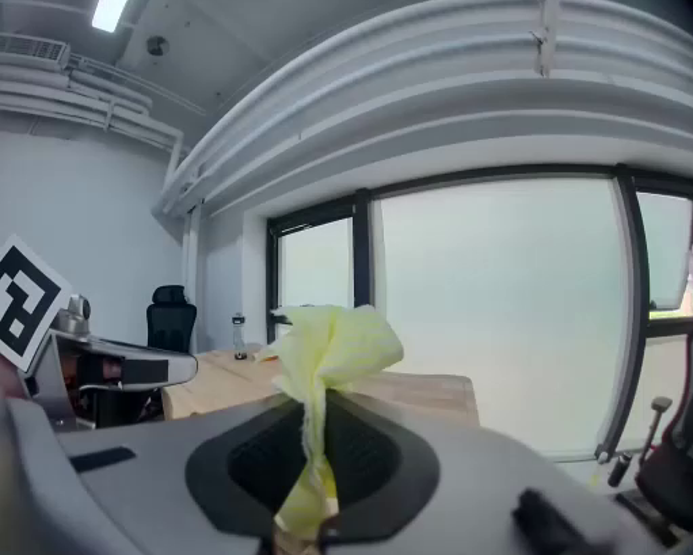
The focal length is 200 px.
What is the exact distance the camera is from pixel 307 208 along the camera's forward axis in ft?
5.20

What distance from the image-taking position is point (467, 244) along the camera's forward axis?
43.75 inches

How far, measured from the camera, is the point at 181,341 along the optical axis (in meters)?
1.35

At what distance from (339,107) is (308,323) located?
1.13 metres

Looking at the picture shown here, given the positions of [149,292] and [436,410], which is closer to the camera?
[436,410]

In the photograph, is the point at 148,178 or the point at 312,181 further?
the point at 148,178

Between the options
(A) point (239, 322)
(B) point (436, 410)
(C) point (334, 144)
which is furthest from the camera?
(C) point (334, 144)

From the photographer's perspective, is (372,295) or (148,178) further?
(148,178)

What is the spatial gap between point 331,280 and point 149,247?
1972mm

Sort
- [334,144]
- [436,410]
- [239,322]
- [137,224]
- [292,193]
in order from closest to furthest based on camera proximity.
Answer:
[436,410]
[239,322]
[334,144]
[292,193]
[137,224]

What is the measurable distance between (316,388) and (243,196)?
186.5 centimetres

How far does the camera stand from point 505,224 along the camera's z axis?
1015 mm

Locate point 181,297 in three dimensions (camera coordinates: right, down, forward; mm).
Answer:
(-1428, 163, 1435)

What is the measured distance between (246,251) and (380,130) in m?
1.30

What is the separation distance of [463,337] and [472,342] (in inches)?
2.45

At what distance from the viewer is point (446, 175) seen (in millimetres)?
1119

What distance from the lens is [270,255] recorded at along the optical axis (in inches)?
68.36

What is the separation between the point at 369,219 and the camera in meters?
1.32

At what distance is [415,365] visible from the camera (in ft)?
3.92

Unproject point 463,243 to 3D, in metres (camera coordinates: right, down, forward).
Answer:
(0.675, -0.199, 1.123)

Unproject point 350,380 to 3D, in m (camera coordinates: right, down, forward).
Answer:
(0.003, 0.056, 0.104)

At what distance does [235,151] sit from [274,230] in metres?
0.77

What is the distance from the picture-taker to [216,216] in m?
1.80
